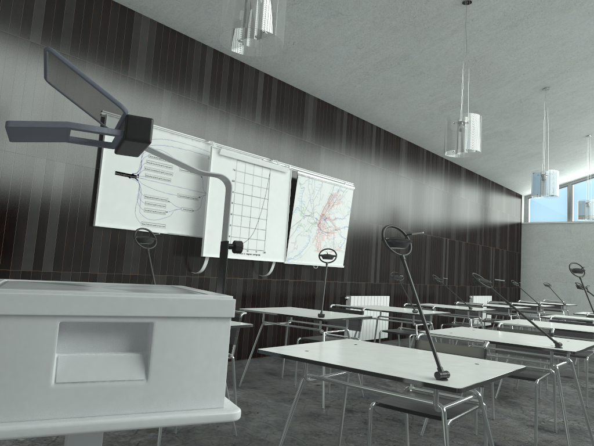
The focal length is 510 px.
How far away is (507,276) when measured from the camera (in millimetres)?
12195

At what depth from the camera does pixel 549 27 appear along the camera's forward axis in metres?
6.08

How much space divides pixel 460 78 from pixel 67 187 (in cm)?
514

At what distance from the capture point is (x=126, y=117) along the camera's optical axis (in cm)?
128

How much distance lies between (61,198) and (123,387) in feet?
11.2

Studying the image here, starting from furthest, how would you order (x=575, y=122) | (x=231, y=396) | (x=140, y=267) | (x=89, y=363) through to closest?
(x=575, y=122) → (x=140, y=267) → (x=231, y=396) → (x=89, y=363)

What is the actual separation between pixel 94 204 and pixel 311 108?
3.25 m

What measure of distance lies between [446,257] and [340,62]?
4.93 metres

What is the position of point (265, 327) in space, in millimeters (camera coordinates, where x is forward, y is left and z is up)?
(5881, 361, -1197)

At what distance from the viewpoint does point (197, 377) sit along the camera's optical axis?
3.84ft

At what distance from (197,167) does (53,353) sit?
4181 millimetres

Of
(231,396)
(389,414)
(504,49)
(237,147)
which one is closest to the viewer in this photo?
(389,414)

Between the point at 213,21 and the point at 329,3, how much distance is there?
1154mm

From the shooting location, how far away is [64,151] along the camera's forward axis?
414 cm

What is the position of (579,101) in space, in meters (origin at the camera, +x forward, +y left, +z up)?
(8.22, -4.52, 1.93)

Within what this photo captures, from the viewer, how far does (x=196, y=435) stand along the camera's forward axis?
3.06 meters

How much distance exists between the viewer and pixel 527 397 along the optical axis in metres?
4.56

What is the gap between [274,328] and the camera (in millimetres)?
5990

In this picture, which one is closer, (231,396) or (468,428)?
(468,428)

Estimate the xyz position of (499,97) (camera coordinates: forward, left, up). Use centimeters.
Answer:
(759, -298, 185)

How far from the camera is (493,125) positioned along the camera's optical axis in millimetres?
8564

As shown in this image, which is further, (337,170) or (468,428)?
(337,170)

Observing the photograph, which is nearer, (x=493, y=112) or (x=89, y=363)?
(x=89, y=363)
